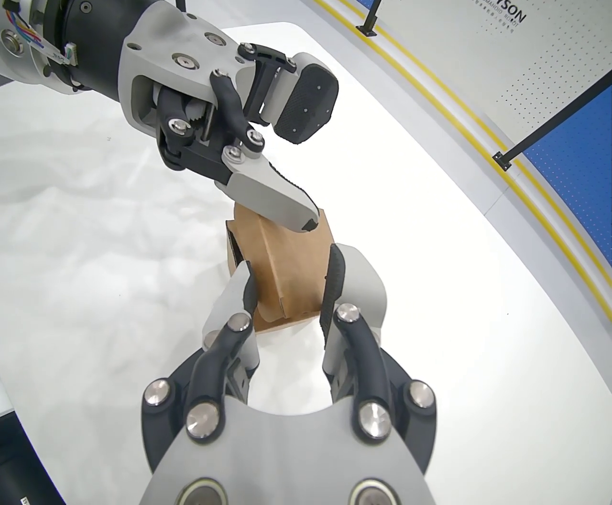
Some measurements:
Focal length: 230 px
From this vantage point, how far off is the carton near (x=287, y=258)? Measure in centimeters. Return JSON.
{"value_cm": 13.2}
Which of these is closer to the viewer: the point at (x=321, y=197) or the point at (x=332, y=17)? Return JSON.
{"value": "point at (x=321, y=197)"}
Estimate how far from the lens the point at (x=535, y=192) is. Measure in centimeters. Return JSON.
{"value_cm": 153.4}
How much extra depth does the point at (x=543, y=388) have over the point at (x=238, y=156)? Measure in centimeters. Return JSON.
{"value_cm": 18.6}
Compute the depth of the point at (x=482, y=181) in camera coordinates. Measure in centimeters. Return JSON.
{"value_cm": 146.1}
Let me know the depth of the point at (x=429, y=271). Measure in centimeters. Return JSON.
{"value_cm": 30.8}
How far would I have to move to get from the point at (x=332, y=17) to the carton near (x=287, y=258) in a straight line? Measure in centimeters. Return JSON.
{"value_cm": 264.1}
